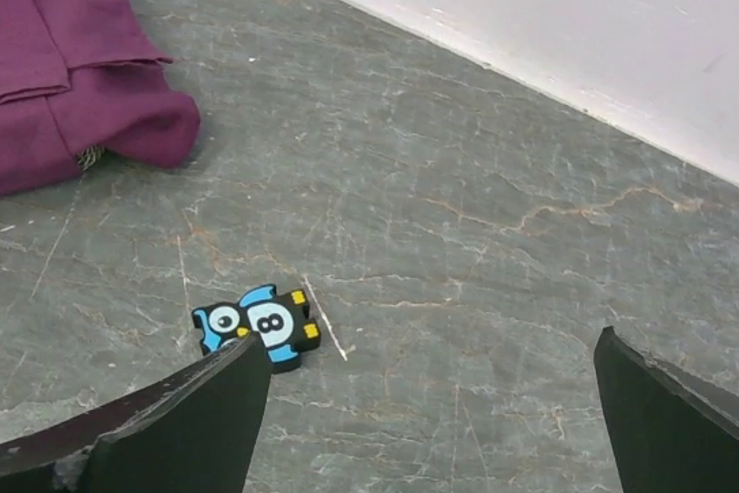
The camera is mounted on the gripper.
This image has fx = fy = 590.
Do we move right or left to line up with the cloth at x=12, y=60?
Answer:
Left
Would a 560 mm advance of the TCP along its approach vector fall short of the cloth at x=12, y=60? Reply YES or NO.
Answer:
NO
